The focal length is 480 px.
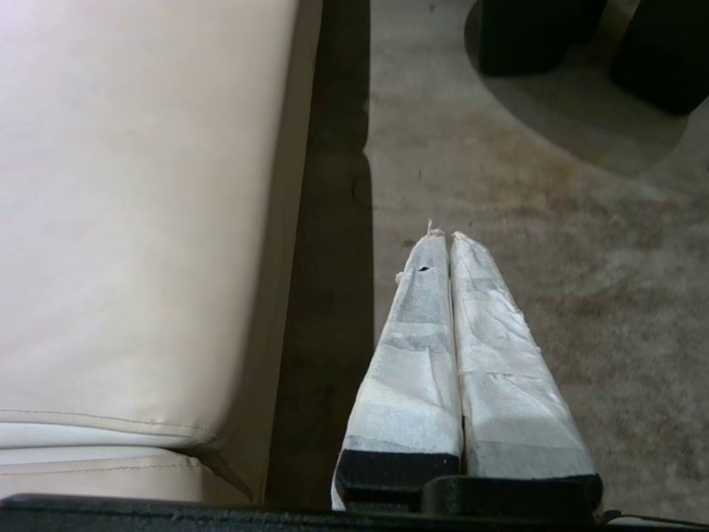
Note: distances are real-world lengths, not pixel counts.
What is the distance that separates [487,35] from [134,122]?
956 millimetres

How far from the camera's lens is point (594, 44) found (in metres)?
1.32

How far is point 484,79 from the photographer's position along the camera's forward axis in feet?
4.04

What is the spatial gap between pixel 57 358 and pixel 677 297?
3.140 ft

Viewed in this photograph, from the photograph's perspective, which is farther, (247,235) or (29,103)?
(29,103)

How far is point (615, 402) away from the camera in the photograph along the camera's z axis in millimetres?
738

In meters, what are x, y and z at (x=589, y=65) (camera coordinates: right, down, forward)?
(0.649, -0.554, 1.269)

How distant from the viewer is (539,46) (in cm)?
115.6

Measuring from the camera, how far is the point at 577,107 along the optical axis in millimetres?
1168

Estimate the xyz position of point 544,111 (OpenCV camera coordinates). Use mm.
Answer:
(475, -386, 1159)

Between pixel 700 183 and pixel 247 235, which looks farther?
pixel 700 183

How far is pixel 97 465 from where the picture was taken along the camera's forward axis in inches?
11.52

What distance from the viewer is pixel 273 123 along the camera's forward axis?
482 mm

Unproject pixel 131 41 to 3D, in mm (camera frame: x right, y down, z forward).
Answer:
(-231, -234, 526)

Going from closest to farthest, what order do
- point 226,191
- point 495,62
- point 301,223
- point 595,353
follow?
point 226,191 → point 595,353 → point 301,223 → point 495,62

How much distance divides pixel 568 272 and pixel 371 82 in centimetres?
68.2

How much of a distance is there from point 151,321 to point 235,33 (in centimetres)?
35.9

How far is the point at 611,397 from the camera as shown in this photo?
2.436 ft

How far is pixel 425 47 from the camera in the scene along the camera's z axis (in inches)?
51.36

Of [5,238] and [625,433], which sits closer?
[5,238]

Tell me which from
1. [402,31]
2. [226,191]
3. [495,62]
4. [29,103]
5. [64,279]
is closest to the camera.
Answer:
[64,279]

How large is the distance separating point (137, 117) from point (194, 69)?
8.7 centimetres
